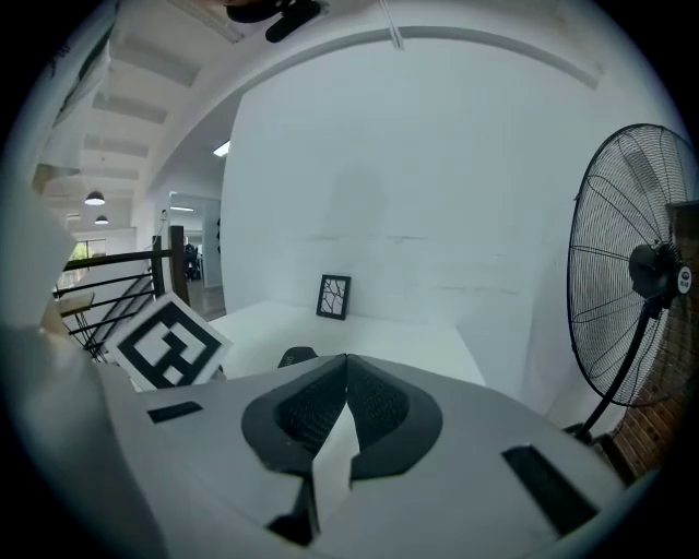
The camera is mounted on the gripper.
[INFO] further back: pixel x=451, y=175 or pixel x=222, y=260: pixel x=222, y=260
[INFO] distance from camera to pixel x=400, y=298: 54.0 centimeters
[INFO] range pixel x=451, y=175 to pixel x=400, y=298: 44.2 centimeters
[INFO] depth to pixel x=447, y=265: 47.6 centimeters
[INFO] distance pixel x=447, y=265 to pixel x=425, y=132: 46.4 centimeters
[INFO] pixel x=398, y=188/pixel x=323, y=188 closer to camera: pixel x=398, y=188
[INFO] sensor-to-pixel x=425, y=132 distance: 42.8 centimeters
